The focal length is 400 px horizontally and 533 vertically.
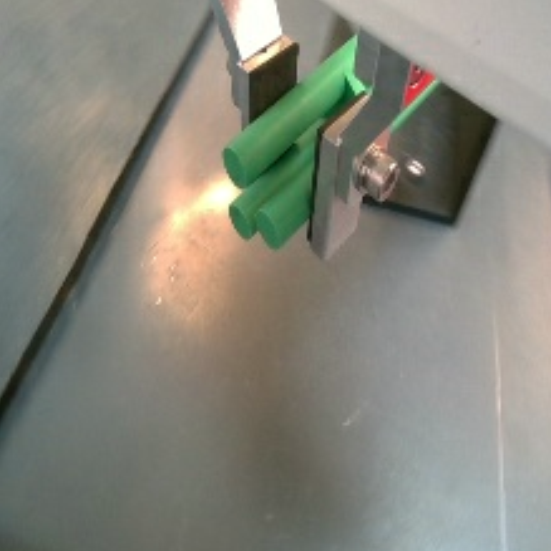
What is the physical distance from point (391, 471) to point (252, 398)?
7.4cm

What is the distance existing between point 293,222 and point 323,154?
2.4 cm

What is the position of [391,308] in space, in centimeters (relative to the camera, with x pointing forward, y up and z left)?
(23.4, -1.5, -6.8)

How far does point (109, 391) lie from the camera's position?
8.27 inches

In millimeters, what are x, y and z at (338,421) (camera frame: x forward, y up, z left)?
(203, -57, -32)

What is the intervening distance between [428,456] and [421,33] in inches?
6.68

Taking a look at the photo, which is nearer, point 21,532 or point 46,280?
point 21,532

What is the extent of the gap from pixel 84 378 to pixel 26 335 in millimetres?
36

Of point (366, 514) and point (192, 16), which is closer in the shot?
point (366, 514)

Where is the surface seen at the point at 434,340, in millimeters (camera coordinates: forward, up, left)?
(224, -28, -90)

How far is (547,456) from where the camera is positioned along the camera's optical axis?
19.6cm

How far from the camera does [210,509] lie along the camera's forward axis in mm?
184

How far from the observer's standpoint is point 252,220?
0.137 meters

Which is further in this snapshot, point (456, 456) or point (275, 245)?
point (456, 456)

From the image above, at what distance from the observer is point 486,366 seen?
0.713 feet

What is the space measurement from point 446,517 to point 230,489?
0.336 feet

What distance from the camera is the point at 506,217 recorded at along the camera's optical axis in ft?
0.871

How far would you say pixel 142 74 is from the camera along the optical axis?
0.296m

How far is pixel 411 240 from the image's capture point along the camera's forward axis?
0.256 metres

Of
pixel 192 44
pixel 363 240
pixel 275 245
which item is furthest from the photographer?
pixel 192 44

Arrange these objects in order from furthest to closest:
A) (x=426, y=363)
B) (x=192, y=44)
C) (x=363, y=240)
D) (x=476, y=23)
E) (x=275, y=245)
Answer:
1. (x=192, y=44)
2. (x=363, y=240)
3. (x=426, y=363)
4. (x=275, y=245)
5. (x=476, y=23)

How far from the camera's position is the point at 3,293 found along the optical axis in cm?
20.7

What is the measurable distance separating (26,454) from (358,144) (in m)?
0.195
